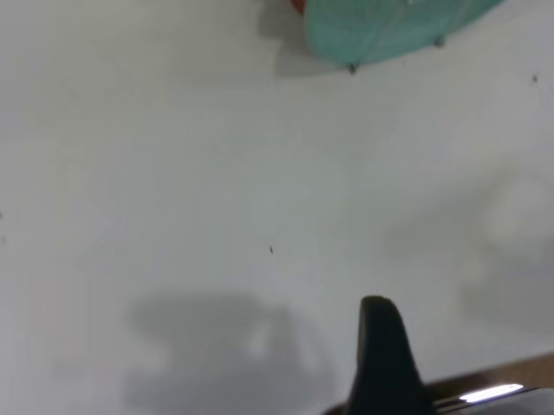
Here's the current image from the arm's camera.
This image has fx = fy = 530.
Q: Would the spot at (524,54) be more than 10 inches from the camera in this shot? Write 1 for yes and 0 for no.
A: 1
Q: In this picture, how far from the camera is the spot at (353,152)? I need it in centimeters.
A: The spot at (353,152) sits about 46.0 centimeters away.
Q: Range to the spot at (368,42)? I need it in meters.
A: 0.437 meters or so.
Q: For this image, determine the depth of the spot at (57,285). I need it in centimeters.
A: The depth is 41.6 centimeters.
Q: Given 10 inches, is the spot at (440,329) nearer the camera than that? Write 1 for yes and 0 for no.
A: 0
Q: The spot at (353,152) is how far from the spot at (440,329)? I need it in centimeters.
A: The distance is about 16.5 centimeters.
